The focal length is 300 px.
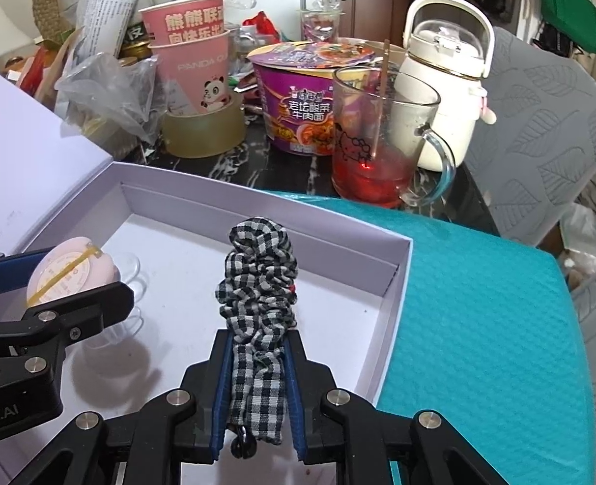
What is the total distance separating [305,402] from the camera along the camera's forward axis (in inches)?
3.02

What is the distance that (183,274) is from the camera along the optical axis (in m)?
0.197

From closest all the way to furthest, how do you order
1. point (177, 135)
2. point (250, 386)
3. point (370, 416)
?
point (370, 416) → point (250, 386) → point (177, 135)

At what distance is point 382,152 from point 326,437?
7.91 inches

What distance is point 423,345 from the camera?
0.172m

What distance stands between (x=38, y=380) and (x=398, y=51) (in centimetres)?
63.7

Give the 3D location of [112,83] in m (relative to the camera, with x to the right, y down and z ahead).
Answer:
(-0.151, -0.139, 0.195)

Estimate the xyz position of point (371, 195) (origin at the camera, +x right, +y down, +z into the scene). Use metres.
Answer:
(0.063, -0.040, 0.253)

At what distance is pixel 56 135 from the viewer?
176 mm

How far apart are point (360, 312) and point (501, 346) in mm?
108

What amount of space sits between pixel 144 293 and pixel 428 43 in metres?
0.325

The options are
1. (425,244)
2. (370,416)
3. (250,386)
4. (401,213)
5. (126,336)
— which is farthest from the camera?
(401,213)

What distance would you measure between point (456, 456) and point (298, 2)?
2.888ft

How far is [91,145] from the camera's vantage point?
0.190 m

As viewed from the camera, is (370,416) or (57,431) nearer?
(370,416)

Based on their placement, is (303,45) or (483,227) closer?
(483,227)

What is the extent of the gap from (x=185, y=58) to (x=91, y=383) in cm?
28.4

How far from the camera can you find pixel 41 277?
4.34 inches

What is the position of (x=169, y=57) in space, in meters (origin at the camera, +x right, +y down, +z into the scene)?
(-0.116, -0.181, 0.232)

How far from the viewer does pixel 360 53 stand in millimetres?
274

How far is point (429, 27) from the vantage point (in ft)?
0.748

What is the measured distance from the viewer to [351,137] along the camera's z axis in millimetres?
220

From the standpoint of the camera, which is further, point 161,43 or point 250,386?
point 161,43
